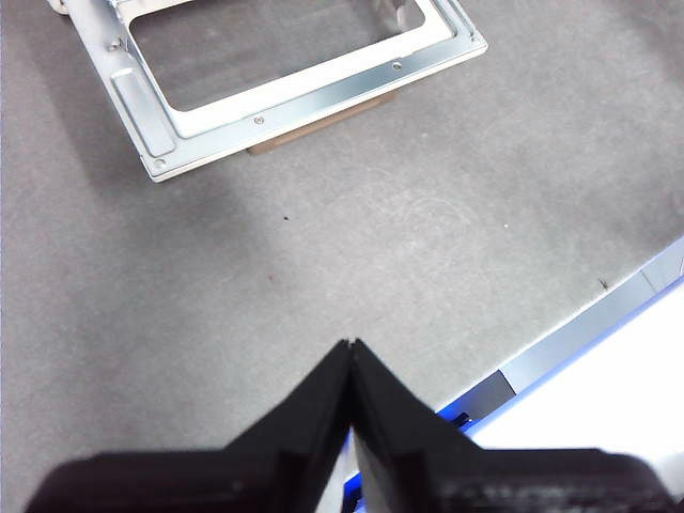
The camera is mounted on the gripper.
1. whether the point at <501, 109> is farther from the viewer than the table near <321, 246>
Yep
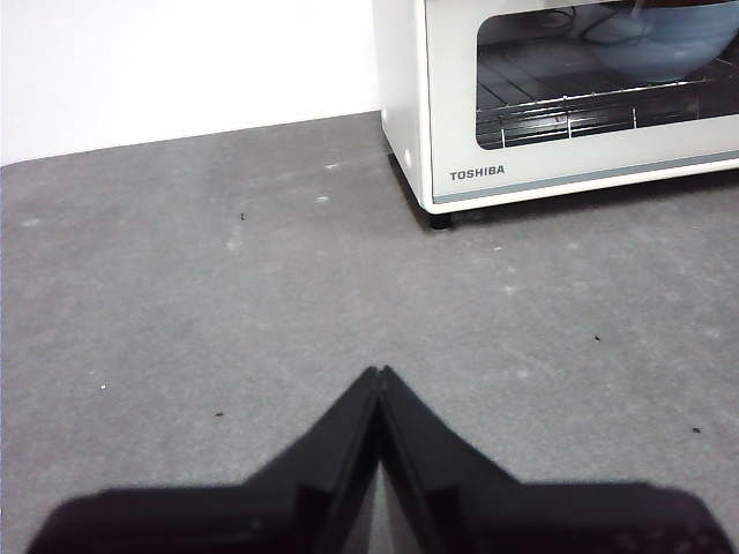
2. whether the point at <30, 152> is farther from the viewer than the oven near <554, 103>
Yep
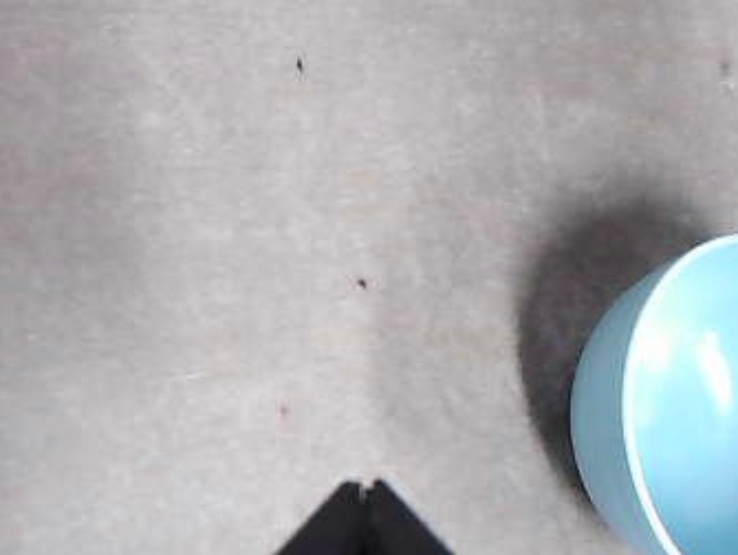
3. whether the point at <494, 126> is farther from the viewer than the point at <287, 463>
Yep
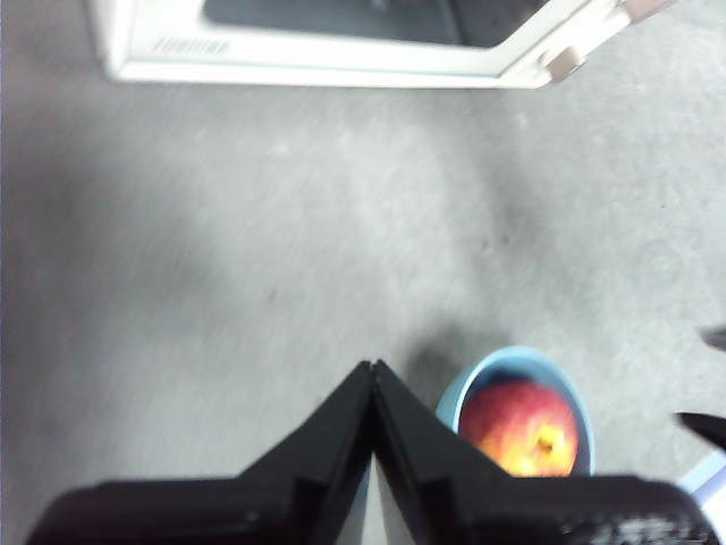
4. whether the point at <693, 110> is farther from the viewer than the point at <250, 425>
Yep
